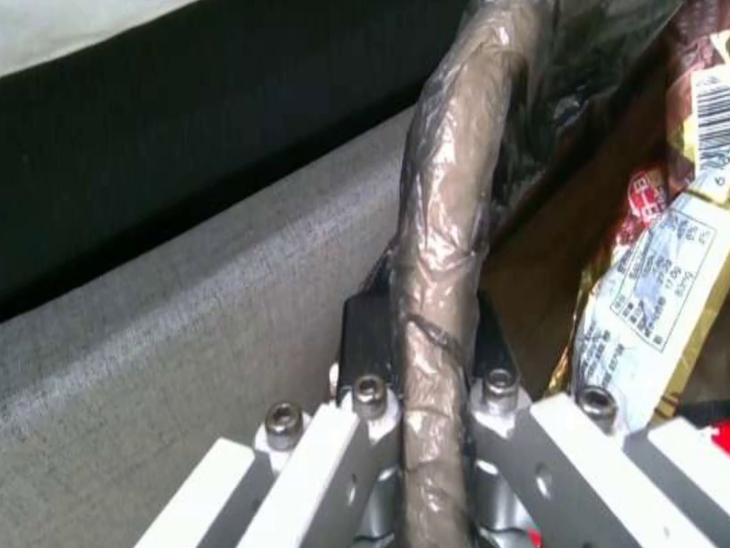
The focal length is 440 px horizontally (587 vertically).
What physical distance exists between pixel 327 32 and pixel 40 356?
18.5 cm

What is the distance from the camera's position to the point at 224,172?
228 millimetres

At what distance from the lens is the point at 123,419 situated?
0.219 m

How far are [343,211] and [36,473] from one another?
180 millimetres

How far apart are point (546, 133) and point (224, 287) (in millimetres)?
164

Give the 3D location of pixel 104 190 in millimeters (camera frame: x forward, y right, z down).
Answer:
(204, -120, -29)

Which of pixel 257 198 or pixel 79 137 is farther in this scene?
pixel 257 198

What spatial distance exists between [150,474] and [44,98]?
16.4 cm

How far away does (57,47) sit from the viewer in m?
0.143

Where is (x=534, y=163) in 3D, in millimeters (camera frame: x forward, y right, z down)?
(148, 58, -28)

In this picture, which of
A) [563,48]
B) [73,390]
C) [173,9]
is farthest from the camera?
[73,390]

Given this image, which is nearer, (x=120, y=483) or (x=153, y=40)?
(x=153, y=40)

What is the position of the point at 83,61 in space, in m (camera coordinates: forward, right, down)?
(0.160, -0.103, -0.058)

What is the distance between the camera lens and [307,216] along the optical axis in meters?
0.256

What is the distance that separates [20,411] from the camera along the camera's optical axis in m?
0.196

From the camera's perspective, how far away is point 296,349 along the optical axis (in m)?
0.289

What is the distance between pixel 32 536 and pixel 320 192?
0.196 metres

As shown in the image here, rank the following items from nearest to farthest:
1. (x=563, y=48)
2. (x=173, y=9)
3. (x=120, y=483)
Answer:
1. (x=563, y=48)
2. (x=173, y=9)
3. (x=120, y=483)

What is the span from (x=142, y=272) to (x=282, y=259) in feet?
0.235

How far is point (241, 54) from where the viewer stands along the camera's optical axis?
199mm

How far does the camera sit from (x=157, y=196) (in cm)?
21.6

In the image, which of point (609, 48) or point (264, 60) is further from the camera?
point (264, 60)

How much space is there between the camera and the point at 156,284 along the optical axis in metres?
0.228
